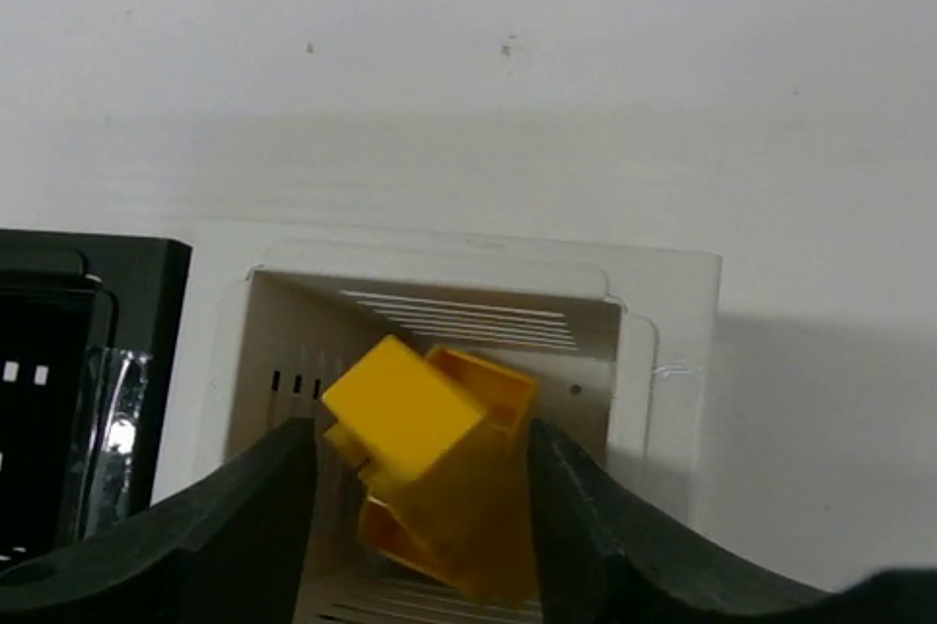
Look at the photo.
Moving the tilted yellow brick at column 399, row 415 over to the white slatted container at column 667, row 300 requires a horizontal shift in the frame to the right.
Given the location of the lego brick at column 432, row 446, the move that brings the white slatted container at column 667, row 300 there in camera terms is 1.7 inches left, 1.0 inches down and 0.1 inches forward.
